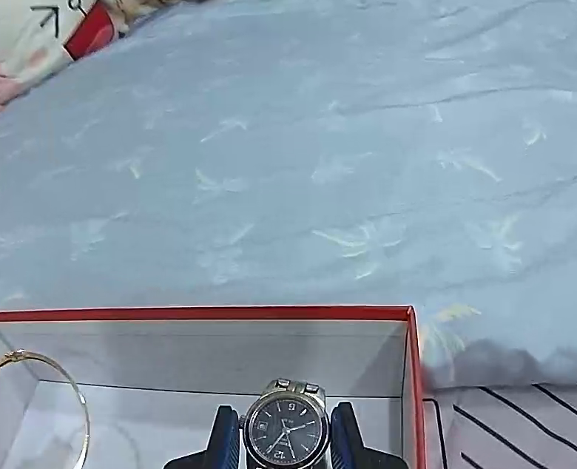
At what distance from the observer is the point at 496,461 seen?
17.4 cm

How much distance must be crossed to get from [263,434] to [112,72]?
64.4 centimetres

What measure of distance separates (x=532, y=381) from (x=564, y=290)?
52mm

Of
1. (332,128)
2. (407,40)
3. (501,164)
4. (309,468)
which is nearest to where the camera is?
(309,468)

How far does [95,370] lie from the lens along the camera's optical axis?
23.0 centimetres

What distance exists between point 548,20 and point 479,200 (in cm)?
56.3

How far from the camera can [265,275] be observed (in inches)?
9.70

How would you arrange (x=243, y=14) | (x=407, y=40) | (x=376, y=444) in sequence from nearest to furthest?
(x=376, y=444), (x=407, y=40), (x=243, y=14)

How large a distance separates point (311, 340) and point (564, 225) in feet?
0.571

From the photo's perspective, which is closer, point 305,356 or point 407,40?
point 305,356

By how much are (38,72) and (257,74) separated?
453mm

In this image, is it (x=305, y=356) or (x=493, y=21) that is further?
(x=493, y=21)

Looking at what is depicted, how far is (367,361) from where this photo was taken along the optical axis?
0.195m

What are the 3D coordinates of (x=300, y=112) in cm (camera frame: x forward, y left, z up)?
(39.8, -1.1, 10.8)

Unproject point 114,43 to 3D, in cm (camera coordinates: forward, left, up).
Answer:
(77.6, 32.4, 37.4)

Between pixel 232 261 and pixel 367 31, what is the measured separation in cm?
47.8

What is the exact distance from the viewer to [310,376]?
0.684ft

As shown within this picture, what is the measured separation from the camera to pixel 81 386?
0.242 metres

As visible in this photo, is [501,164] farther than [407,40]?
No

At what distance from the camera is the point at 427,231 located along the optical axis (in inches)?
9.84

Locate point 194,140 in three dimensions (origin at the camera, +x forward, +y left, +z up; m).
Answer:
(0.386, 0.080, 0.083)

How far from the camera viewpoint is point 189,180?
336 millimetres

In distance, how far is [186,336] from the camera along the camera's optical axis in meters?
0.201
